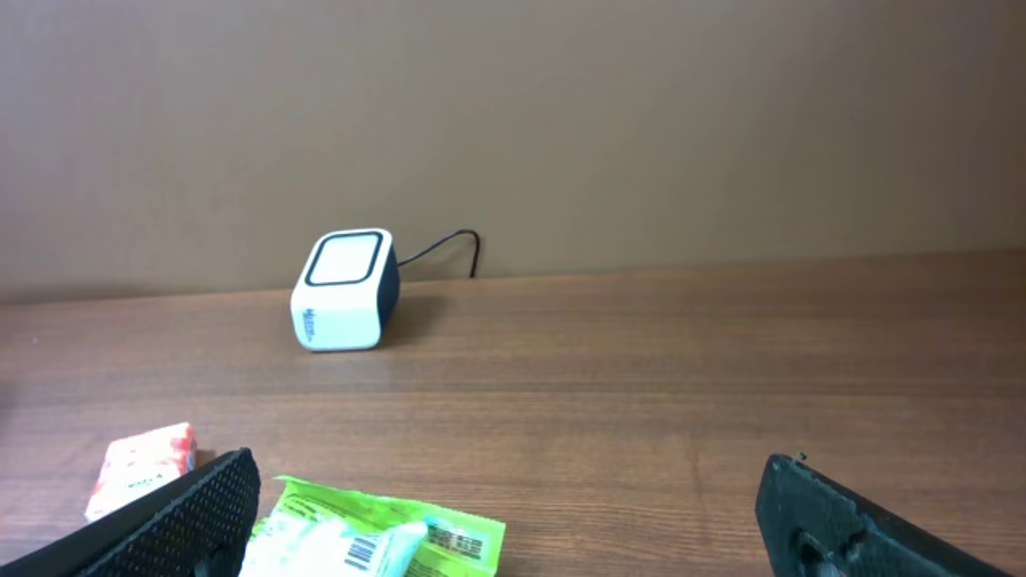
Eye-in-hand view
**Suppose the green packet seen at (x=457, y=553) and the white box-shaped scanner traded spots. Would the green packet seen at (x=457, y=553) then be farther from the camera than the white box-shaped scanner?**
yes

**To find the red packet seen at (x=151, y=457) in the image after spotting the white box-shaped scanner, should I look right or left?**
left

**Reading the photo left to right like a line of English text, do you come to the white box-shaped scanner before or after the photo's centre?**
before

**If this photo were flipped top-to-bottom, would the red packet seen at (x=151, y=457) appear to the right or left of the green packet seen at (x=457, y=553)?**
left

**Suppose a depth sensor read the white box-shaped scanner as exactly as far away as the green packet seen at (x=457, y=553), and the reading for the green packet seen at (x=457, y=553) was accurate. Was the reading for the white box-shaped scanner too high or too low?**
too low

**Rejecting the object shown higher in the frame, which of the white box-shaped scanner or the green packet seen at (x=457, y=553) would be chosen?**
the green packet

